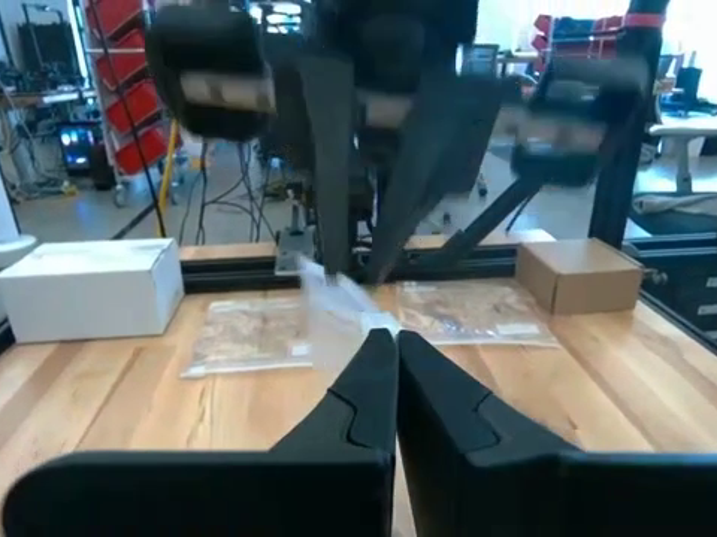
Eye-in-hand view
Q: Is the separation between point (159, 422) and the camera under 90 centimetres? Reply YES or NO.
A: YES
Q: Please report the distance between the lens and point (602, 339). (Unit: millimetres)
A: I'd estimate 506 millimetres.
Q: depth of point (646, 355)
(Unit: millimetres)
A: It's about 477 millimetres away.
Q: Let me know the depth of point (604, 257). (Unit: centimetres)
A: It's 58.5 centimetres away.
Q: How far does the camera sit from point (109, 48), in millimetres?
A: Estimated at 3091 millimetres.
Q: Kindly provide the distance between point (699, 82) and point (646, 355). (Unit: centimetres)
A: 432.9 centimetres
